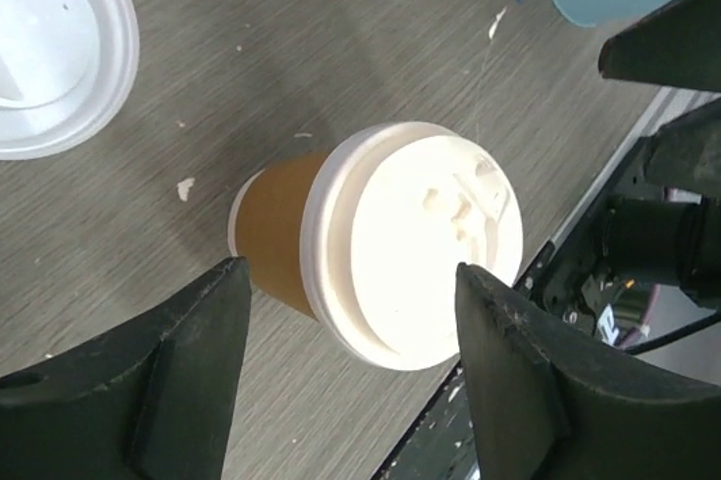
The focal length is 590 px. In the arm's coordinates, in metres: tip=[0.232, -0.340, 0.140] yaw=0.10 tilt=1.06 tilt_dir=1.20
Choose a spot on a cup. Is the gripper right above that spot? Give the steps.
Cup: pixel (358, 221)
Spot straight below the gripper: (167, 248)
Error right in the image ~ 0.021 m
Error up in the image ~ 0.012 m
Image right, in the arm's axes = (cos(yaw), sin(yaw)) = (cos(0.10), sin(0.10)) = (0.995, 0.100)
Image up, in the arm's axes = (-sin(yaw), cos(yaw)) = (-0.100, 0.995)
Move = error right * image right + error up * image up = 0.021 * (0.995, 0.100) + 0.012 * (-0.100, 0.995) = (0.020, 0.014) m
Goal = tip + move = (0.232, -0.340) + (0.020, 0.014) = (0.252, -0.326) m
Length of the move = sqrt(0.020**2 + 0.014**2) = 0.024 m
Lined up (within 0.02 m)? 0.024 >= 0.02, so no
